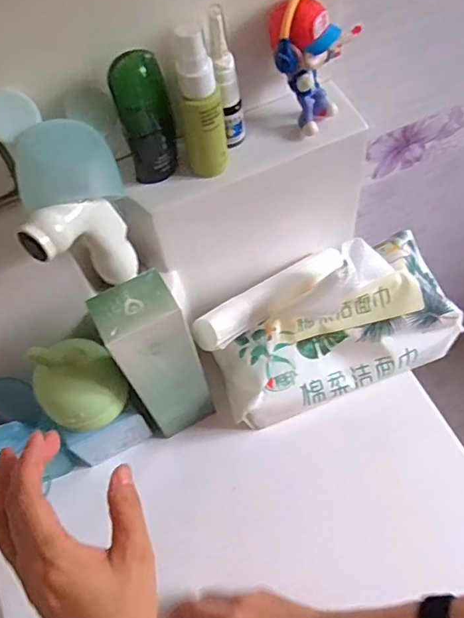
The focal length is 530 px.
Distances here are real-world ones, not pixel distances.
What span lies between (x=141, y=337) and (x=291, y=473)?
25.2 centimetres

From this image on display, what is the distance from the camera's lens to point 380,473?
49.9cm

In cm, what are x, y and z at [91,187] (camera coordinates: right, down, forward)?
(-8.6, -7.4, 33.3)

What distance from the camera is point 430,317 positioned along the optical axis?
45.2 cm

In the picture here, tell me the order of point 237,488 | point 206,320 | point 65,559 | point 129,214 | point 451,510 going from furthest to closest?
point 237,488 → point 451,510 → point 206,320 → point 129,214 → point 65,559

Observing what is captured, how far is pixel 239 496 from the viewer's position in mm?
515

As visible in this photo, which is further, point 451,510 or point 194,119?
point 451,510

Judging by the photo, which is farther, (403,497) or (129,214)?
(403,497)

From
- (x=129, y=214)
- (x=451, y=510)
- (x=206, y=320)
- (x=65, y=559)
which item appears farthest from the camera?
(x=451, y=510)

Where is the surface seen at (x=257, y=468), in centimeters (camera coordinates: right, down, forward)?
(2.6, 15.9, 52.0)

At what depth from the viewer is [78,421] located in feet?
1.315

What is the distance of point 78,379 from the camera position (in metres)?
0.389

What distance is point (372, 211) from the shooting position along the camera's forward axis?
642mm

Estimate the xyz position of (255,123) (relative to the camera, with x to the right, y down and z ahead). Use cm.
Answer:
(1.9, -14.5, 42.3)

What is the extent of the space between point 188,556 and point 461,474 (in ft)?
0.874

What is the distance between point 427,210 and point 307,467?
15.75 inches

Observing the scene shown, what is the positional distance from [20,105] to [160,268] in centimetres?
15.0

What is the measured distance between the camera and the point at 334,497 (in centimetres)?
50.6

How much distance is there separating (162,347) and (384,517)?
283 millimetres

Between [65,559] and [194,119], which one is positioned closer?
[65,559]

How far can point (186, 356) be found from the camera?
399 mm

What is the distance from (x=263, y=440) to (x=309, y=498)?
7.2 centimetres

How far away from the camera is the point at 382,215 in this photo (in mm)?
659
